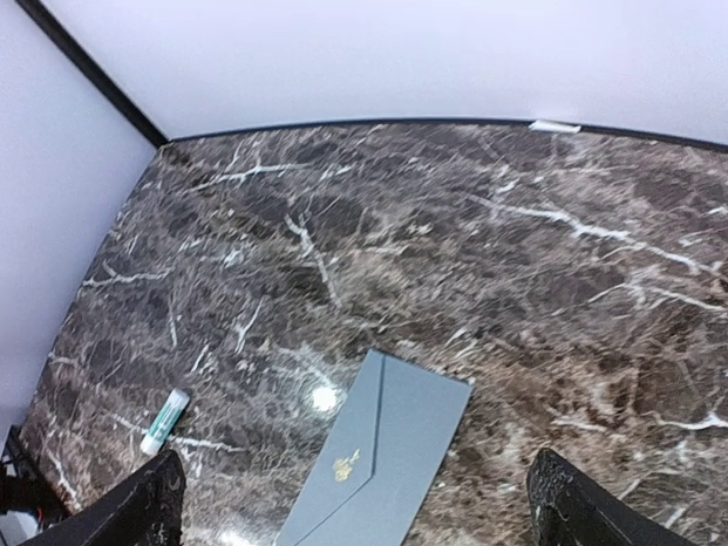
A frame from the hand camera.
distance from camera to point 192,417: 17 in
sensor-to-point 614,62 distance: 14 in
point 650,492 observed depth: 9 in
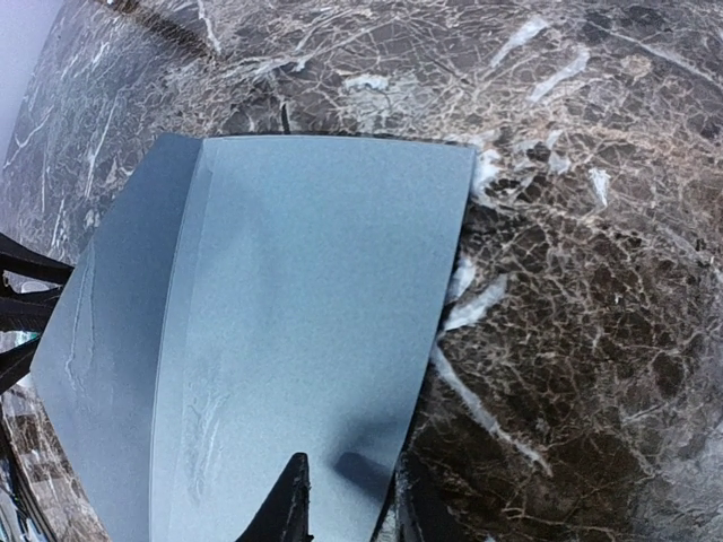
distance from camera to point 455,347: 4 in
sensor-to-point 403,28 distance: 4 in
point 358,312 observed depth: 4 in
